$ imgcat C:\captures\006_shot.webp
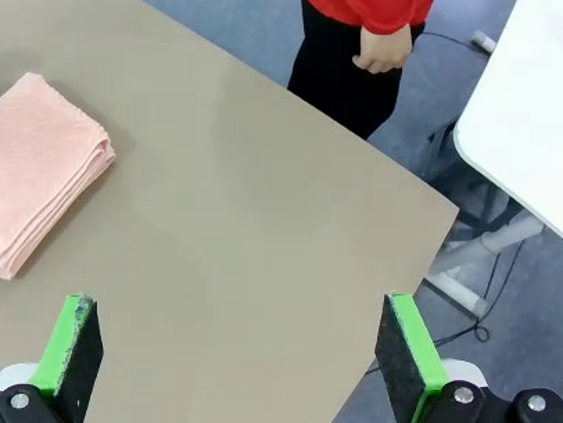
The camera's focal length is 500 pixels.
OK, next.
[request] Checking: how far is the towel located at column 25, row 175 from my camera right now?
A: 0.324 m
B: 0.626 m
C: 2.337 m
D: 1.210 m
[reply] B
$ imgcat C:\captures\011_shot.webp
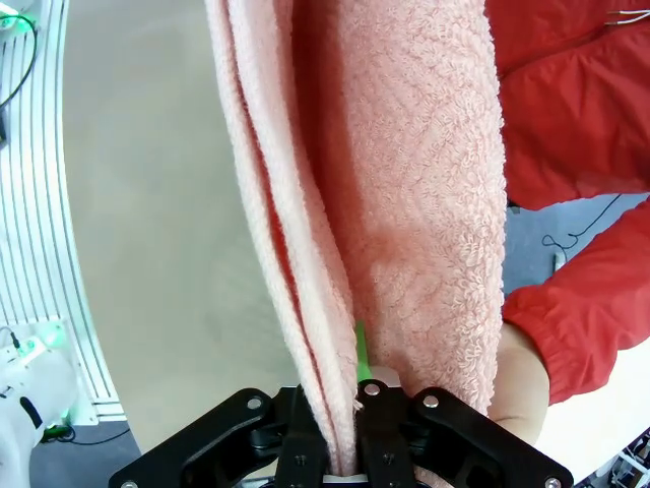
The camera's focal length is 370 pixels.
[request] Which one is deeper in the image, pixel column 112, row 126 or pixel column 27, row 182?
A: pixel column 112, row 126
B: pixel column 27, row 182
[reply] B
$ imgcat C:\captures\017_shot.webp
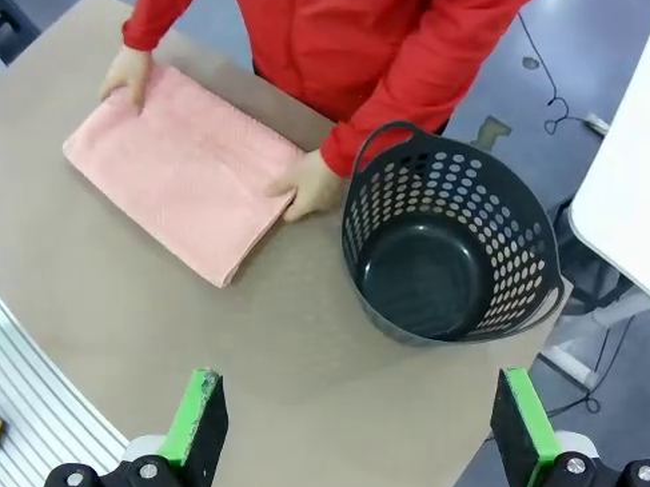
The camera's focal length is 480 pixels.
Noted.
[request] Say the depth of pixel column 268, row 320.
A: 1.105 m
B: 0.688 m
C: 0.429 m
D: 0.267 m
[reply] B
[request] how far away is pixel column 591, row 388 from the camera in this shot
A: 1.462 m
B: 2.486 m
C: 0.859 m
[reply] A
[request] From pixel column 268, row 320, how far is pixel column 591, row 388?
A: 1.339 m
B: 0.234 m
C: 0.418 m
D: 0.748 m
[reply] A
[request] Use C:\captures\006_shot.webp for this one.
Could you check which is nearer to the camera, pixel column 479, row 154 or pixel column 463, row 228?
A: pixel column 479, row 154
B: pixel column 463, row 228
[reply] A
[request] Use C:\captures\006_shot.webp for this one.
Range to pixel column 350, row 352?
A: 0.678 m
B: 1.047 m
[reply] A
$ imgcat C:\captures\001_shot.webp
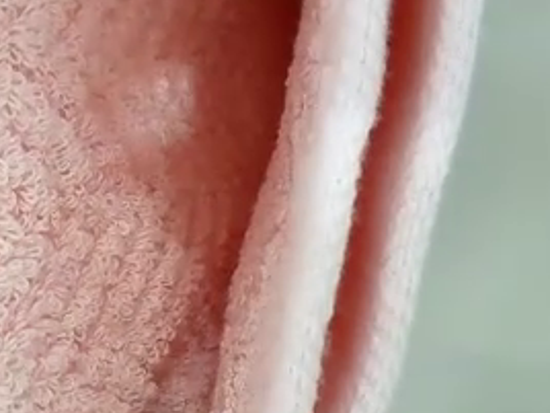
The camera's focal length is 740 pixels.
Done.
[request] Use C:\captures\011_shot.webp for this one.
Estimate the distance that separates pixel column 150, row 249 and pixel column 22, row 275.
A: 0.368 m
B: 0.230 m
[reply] A
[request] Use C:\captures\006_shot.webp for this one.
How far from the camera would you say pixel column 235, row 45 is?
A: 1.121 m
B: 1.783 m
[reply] B
